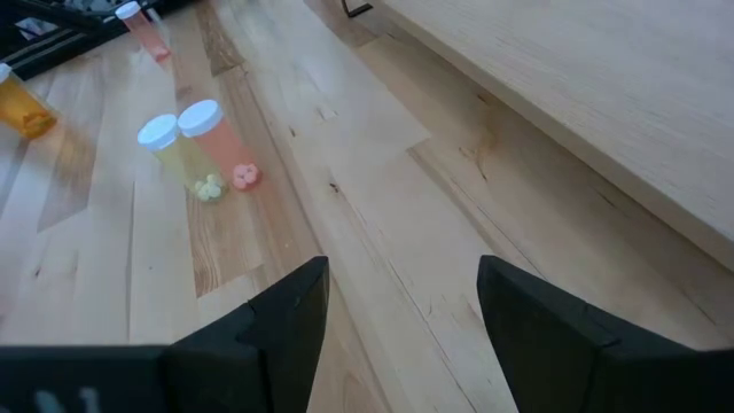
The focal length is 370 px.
fingertip plane to the pink bottle at x=204, y=126: 127 millimeters
the yellowish bottle at x=179, y=154 approach depth from the gripper tips: 139 millimeters
side shift to align with the yellowish bottle at x=179, y=154: 135 millimeters to the left
the pink bottle at x=204, y=126 left-right relation to gripper: left
